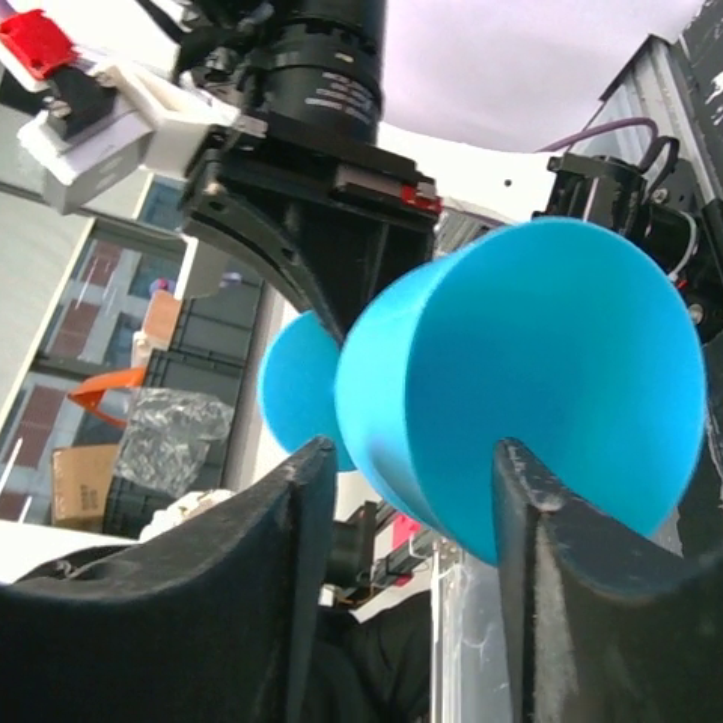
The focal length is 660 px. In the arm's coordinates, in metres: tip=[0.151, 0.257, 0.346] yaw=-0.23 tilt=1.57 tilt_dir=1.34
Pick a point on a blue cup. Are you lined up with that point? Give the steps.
Blue cup: pixel (530, 345)
Spot straight below the gripper: (411, 445)
Gap right in the image ≈ 0.020 m
Gap up in the image ≈ 0.022 m
Image right, in the arm's axes = (cos(yaw), sin(yaw)) = (cos(-0.23), sin(-0.23)) = (0.974, -0.228)
Image up, in the arm's axes = (-sin(yaw), cos(yaw)) = (0.228, 0.974)
Move = gap right * image right + gap up * image up = 0.020 * (0.974, -0.228) + 0.022 * (0.228, 0.974) = (0.024, 0.017) m
Target = tip + move = (0.151, 0.257) + (0.024, 0.017) = (0.175, 0.274) m
Length of the move = sqrt(0.024^2 + 0.017^2) = 0.029 m
Lined up (within 0.02 m)? 0.029 >= 0.02, so no
